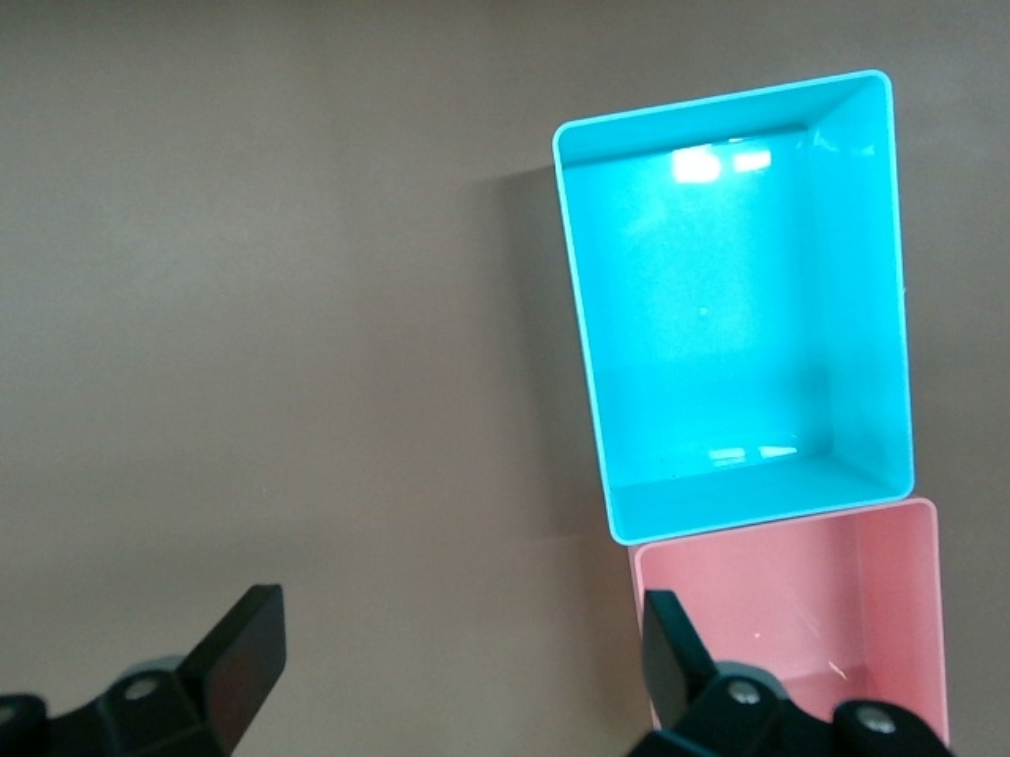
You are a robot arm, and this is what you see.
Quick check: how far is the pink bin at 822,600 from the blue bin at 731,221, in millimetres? About 375 mm.
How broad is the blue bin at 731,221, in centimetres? 24.9 cm, roughly.
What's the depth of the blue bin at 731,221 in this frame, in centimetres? It's about 53.4 cm away.
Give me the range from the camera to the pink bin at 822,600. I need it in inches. It's 23.3 in away.
